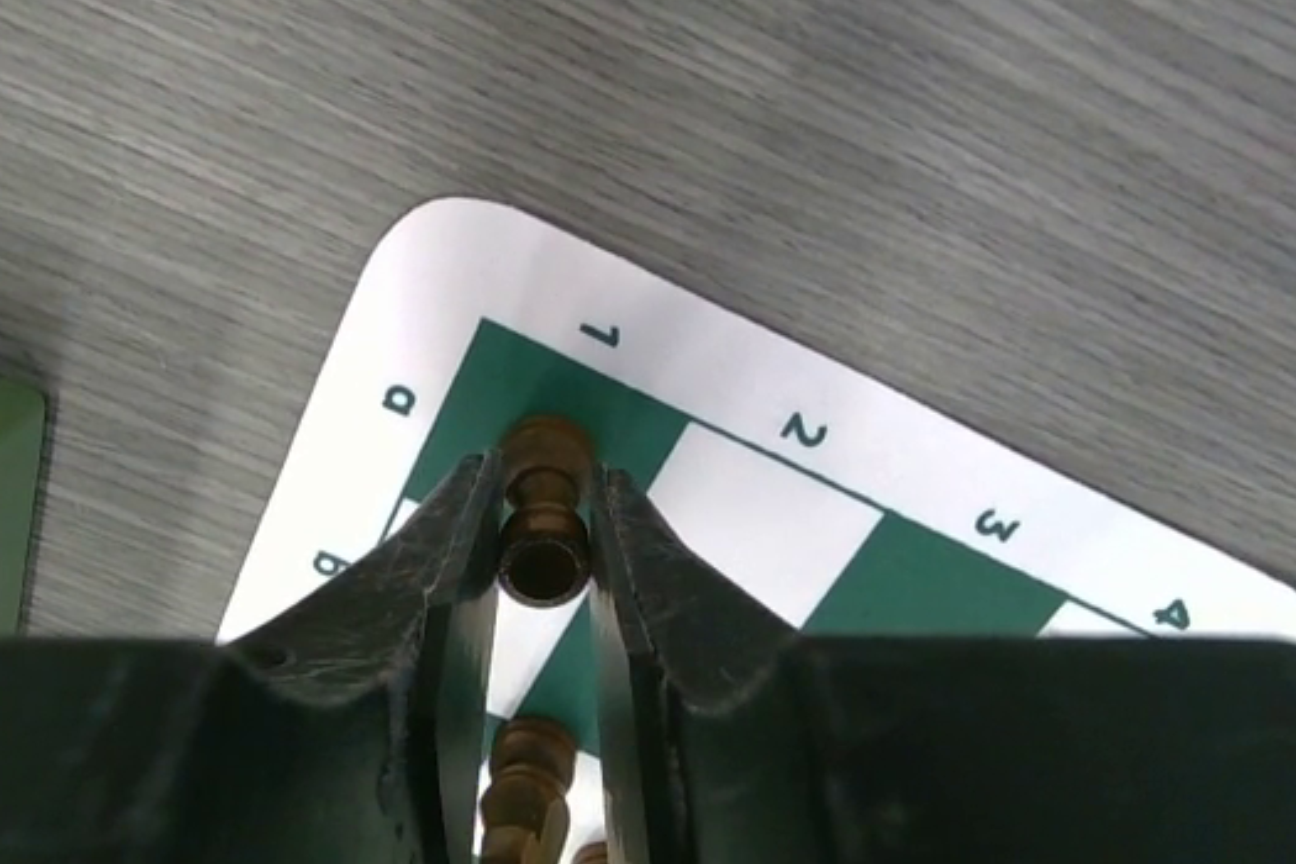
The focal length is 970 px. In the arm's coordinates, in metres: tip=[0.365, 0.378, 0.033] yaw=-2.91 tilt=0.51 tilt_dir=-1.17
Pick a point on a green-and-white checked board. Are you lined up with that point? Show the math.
Green-and-white checked board: at (847, 504)
Spot straight below the gripper: (541, 485)
Error right in the picture ~ 0.050 m
Error up in the picture ~ -0.008 m
Picture right, in the arm's axes = (cos(yaw), sin(yaw)) = (cos(-2.91), sin(-2.91)) = (-0.973, -0.230)
Picture up, in the arm's axes = (-sin(yaw), cos(yaw)) = (0.230, -0.973)
Move = error right * picture right + error up * picture up = 0.050 * (-0.973, -0.230) + (-0.008) * (0.230, -0.973) = (-0.050, -0.004) m
Target = tip + move = (0.365, 0.378) + (-0.050, -0.004) = (0.315, 0.374) m
Distance to move = sqrt((-0.050)**2 + (-0.004)**2) = 0.050 m
Lined up (within 0.02 m)? 0.050 >= 0.02, so no
